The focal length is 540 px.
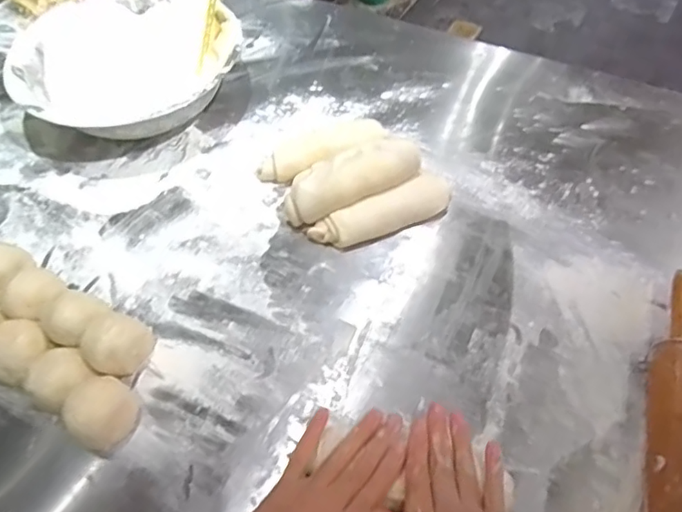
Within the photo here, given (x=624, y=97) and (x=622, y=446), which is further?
(x=624, y=97)

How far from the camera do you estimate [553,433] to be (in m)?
0.50

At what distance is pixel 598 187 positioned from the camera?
644mm

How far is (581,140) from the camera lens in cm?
68.3

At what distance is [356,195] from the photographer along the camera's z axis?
592 millimetres

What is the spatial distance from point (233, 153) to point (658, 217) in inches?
20.70

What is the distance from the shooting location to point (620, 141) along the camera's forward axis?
2.226 ft

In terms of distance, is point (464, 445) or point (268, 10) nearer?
point (464, 445)

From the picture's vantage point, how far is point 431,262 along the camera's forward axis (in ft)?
1.94

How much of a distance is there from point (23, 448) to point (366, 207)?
39.0 centimetres

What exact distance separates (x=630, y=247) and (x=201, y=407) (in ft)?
1.58

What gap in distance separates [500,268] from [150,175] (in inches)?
17.08

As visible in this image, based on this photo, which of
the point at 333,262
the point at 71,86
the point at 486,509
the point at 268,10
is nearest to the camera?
the point at 486,509

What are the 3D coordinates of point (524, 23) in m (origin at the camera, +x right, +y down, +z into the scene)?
(0.751, -0.949, 2.110)

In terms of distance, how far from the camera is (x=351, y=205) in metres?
0.59

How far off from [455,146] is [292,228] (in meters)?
0.24

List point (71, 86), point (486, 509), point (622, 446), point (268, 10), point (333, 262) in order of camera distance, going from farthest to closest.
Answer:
point (268, 10) > point (71, 86) > point (333, 262) > point (622, 446) > point (486, 509)

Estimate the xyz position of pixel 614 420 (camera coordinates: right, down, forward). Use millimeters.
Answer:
(252, 150, 495)

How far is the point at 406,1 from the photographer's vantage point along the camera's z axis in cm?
216.8

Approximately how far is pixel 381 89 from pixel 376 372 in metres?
0.41

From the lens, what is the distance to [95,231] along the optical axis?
25.33 inches

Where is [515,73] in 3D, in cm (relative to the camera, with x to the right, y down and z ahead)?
(25.2, -26.3, 75.0)

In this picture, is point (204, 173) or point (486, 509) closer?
point (486, 509)
